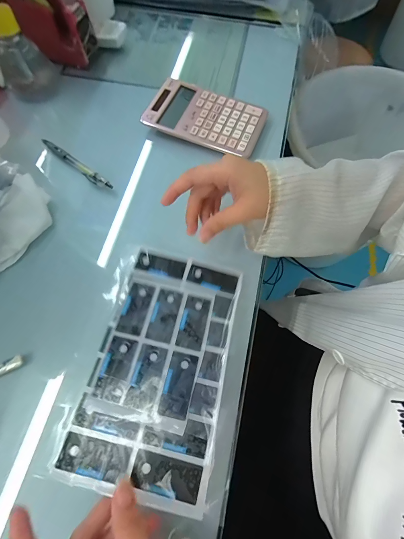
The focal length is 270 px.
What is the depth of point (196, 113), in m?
0.413
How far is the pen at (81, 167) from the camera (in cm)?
39.2
